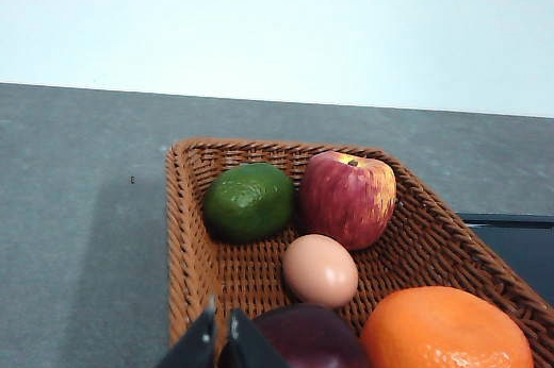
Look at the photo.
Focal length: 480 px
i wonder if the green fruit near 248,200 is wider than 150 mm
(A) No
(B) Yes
A

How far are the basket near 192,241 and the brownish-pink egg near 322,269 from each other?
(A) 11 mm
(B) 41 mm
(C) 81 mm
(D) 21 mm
C

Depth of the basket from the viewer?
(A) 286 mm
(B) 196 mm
A

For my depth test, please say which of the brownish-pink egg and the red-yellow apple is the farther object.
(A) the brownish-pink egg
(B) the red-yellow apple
B

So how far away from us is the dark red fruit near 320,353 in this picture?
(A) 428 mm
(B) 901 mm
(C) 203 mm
C

